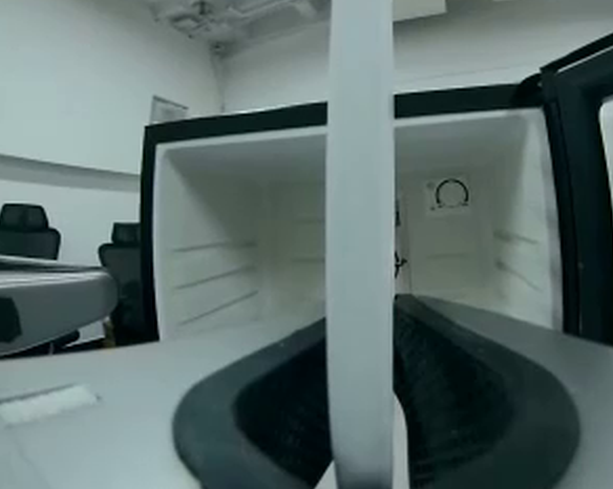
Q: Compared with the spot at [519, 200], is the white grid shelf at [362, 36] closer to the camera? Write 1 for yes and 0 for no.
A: 1
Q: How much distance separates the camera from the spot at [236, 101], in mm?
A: 3264 mm
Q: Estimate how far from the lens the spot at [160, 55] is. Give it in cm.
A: 263.5 cm
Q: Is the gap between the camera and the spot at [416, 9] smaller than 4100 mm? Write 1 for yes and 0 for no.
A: 1
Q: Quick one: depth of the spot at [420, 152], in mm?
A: 304 mm
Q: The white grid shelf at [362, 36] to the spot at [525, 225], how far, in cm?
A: 25.7 cm
